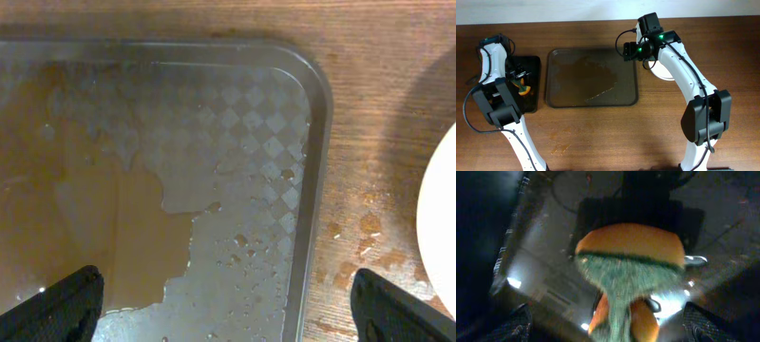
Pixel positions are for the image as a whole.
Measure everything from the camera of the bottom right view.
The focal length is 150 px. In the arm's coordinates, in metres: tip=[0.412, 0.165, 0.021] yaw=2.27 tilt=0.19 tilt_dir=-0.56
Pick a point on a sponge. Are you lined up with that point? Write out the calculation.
Sponge: at (629, 246)
Spot straight below the gripper: (606, 311)
Offset right in the image ≈ 0.010 m
Offset up in the image ≈ 0.044 m
Image right, in the arm's axes = (cos(yaw), sin(yaw)) = (cos(2.27), sin(2.27)) = (-0.644, 0.765)
Image up, in the arm's axes = (-sin(yaw), cos(yaw)) = (-0.765, -0.644)
Move = offset right * image right + offset up * image up = 0.010 * (-0.644, 0.765) + 0.044 * (-0.765, -0.644) = (-0.040, -0.021) m
Target = tip + move = (0.412, 0.165) + (-0.040, -0.021) = (0.372, 0.144) m
Length of the move = sqrt((-0.040)^2 + (-0.021)^2) = 0.045 m
Lined up (within 0.02 m)? 0.045 >= 0.02, so no
